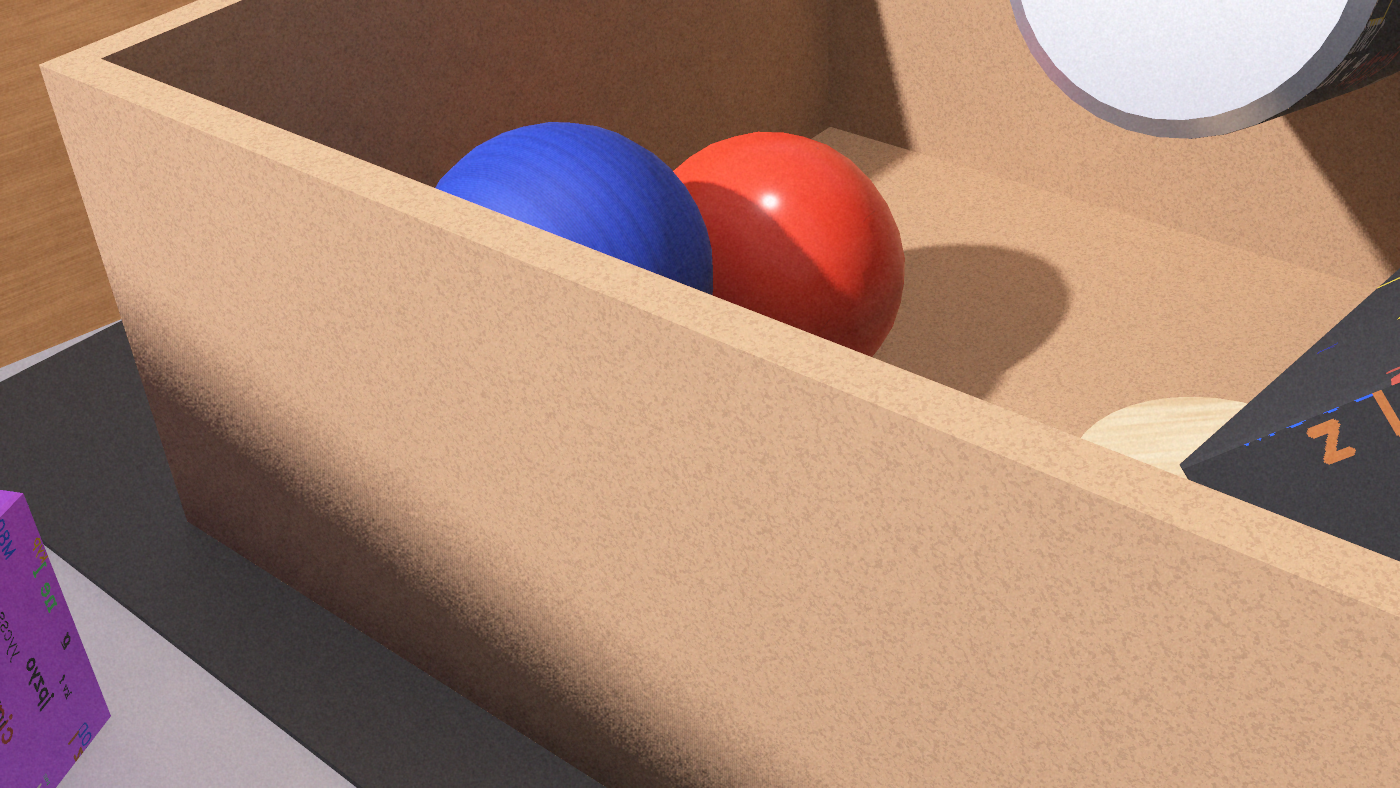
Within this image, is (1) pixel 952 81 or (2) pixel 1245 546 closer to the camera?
(2) pixel 1245 546

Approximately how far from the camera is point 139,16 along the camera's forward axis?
734mm

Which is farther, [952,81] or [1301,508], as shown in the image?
[952,81]

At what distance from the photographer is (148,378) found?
375mm

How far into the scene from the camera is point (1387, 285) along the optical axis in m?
0.34

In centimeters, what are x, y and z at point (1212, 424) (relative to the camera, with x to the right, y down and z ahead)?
(10.2, 0.6, 32.7)

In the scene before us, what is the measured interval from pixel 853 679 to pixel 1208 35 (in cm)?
14.5

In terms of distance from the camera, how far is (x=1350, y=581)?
0.605ft

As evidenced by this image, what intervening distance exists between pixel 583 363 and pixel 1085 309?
0.23 m

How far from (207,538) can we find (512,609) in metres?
0.12

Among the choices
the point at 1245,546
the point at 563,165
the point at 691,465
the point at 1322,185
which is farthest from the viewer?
the point at 1322,185

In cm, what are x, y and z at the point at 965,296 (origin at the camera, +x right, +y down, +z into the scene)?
(7.3, -2.7, 45.5)

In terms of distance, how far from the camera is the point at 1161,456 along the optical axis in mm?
320

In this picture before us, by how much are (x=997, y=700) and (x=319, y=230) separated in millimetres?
144

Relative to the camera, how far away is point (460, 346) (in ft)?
0.92

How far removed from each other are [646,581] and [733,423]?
0.05 m

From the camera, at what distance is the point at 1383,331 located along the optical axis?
287 mm

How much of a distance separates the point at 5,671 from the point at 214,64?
0.437 feet

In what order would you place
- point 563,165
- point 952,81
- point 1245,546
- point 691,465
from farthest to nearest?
point 952,81
point 563,165
point 691,465
point 1245,546

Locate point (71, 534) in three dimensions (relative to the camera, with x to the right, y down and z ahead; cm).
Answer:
(-15.3, 3.4, 40.1)

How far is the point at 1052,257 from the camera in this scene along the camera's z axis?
468 mm

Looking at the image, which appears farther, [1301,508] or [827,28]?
[827,28]

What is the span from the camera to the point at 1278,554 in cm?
18.9
